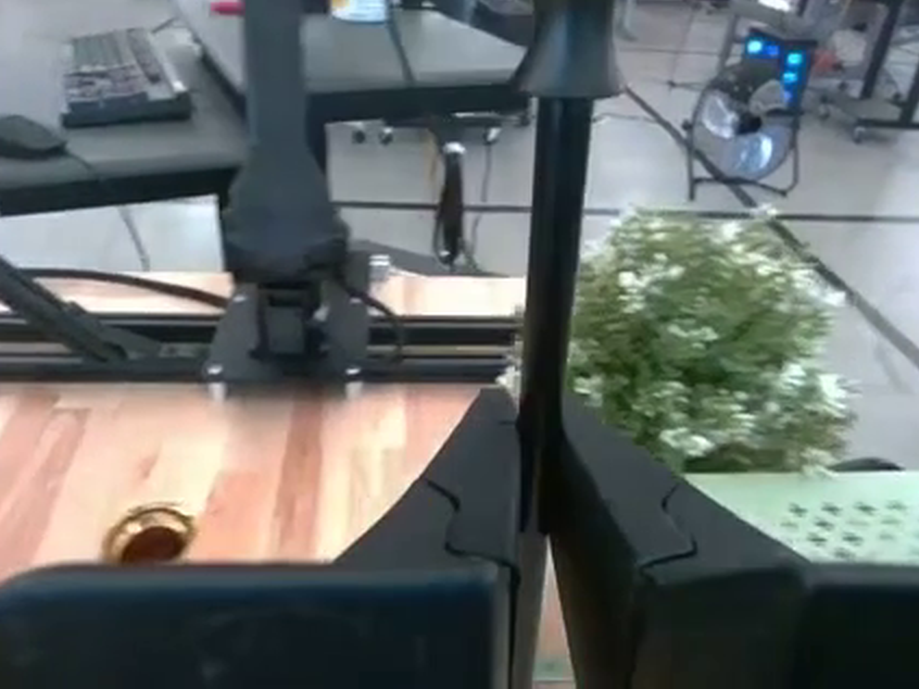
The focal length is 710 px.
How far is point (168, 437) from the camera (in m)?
0.510
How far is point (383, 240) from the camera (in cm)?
266.9
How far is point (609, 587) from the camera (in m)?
0.067
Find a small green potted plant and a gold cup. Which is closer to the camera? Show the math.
Small green potted plant: pixel (702, 305), depth ≈ 33.0 cm
Gold cup: pixel (150, 535), depth ≈ 25.0 cm
Depths: 25.0 < 33.0
Answer: gold cup
